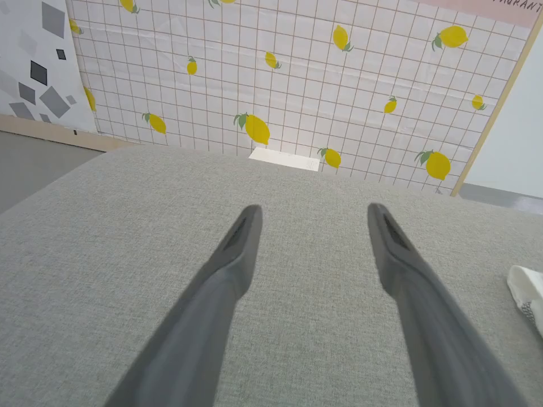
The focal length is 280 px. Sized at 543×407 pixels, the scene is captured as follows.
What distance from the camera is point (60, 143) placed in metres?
1.116

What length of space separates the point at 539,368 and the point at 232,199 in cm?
30.2

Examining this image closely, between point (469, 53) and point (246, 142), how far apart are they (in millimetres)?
689

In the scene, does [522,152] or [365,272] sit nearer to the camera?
[365,272]

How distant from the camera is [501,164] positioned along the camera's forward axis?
94.6 cm

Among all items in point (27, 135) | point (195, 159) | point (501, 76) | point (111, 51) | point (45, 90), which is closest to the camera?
point (195, 159)

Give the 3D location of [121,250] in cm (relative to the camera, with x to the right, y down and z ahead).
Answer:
(-12.6, 3.9, 24.9)

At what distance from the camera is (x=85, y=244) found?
0.833 ft

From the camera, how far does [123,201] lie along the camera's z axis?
1.011ft

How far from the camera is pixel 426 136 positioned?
79.0cm

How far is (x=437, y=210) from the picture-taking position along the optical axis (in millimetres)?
336

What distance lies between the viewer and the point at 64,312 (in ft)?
0.659

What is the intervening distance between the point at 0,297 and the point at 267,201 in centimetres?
22.7

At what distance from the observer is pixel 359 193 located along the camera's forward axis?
1.168ft

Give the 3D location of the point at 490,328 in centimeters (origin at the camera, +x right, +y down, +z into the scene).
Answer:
(17.0, 9.8, 19.8)

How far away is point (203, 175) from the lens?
363 mm

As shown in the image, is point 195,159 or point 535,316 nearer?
point 535,316

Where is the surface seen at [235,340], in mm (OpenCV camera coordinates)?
(-23, 90, 188)

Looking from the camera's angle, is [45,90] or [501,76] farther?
[45,90]

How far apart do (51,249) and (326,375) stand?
0.785ft

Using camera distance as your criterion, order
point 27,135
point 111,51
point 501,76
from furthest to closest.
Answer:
point 27,135 > point 111,51 > point 501,76

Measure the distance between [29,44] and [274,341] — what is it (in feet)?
3.949

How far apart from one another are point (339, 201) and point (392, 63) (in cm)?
58.4
